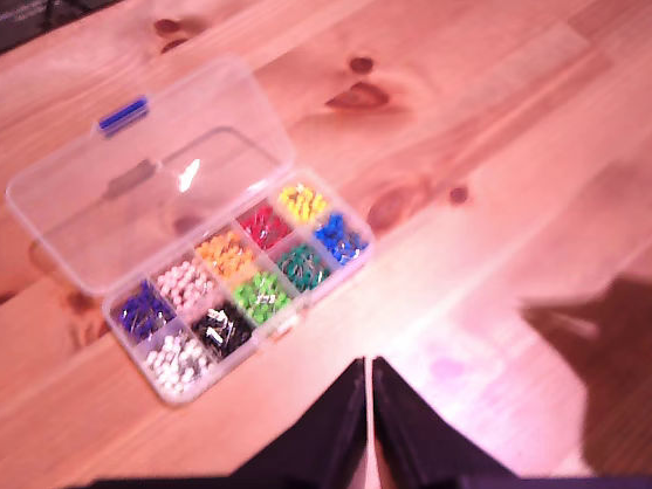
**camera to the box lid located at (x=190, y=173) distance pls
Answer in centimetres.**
around 30.8 cm

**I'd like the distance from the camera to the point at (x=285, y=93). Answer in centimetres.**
around 33.6 cm

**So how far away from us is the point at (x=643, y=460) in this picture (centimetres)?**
around 23.3 cm

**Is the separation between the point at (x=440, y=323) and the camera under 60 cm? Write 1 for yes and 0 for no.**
1

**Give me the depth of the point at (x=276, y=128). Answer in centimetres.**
around 32.3 cm

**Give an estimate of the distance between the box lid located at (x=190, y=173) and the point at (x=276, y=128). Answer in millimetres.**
around 58 mm

